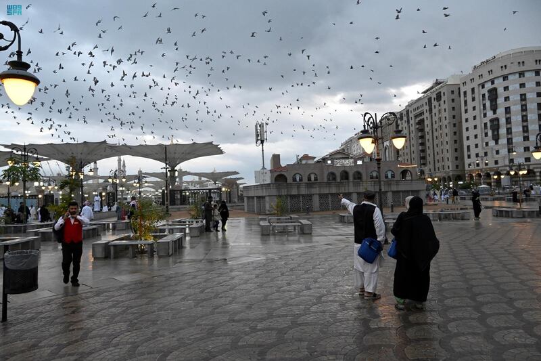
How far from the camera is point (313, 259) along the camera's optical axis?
31.9 feet

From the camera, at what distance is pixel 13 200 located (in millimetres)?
36812

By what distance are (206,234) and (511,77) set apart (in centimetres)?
8451

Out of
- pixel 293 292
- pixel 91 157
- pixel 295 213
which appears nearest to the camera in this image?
pixel 293 292

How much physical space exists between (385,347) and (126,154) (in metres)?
47.2

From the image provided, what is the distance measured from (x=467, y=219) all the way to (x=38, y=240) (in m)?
22.5

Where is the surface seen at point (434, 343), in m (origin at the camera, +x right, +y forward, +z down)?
(1.87, 3.95, 1.86)

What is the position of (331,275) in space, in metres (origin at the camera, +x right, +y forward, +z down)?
(1.33, 7.61, 2.08)

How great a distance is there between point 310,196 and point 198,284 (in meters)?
27.4

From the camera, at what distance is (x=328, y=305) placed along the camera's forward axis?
5.49 meters

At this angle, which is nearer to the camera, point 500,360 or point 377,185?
point 500,360

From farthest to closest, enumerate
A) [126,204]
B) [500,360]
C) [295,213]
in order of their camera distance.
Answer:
[295,213] → [126,204] → [500,360]

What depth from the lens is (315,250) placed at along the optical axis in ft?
36.8

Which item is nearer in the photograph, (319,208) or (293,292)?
(293,292)

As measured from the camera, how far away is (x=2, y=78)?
4.56 meters

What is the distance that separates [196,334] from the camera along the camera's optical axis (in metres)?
4.44

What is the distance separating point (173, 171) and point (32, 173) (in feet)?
86.3

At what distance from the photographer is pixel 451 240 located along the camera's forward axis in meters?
13.0

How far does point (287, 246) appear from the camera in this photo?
1250cm

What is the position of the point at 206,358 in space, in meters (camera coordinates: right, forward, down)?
(-0.69, 3.75, 1.92)

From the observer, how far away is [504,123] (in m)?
77.1

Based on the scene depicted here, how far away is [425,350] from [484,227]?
608 inches

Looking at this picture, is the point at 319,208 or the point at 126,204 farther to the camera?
the point at 319,208
